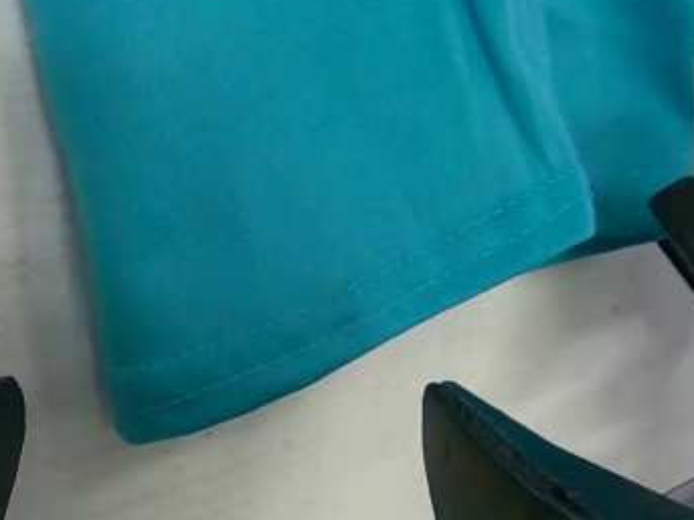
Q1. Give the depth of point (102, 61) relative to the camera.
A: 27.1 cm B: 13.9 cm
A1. B

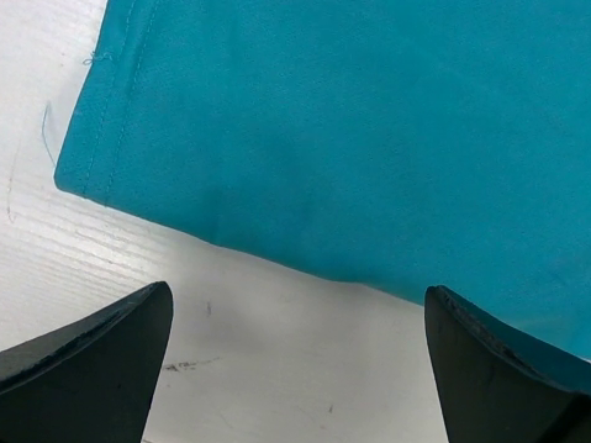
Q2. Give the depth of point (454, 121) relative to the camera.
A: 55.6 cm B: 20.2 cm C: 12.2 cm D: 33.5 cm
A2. B

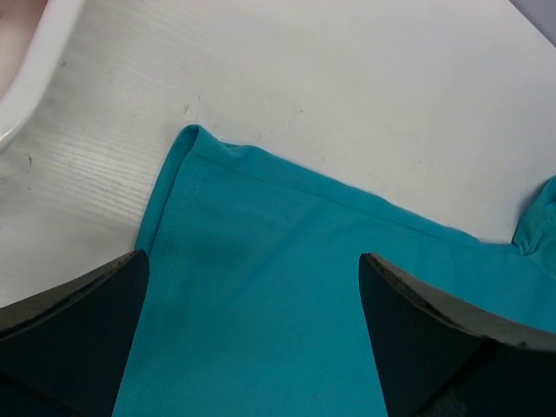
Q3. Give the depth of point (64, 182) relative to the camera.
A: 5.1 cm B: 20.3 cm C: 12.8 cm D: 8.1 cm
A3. B

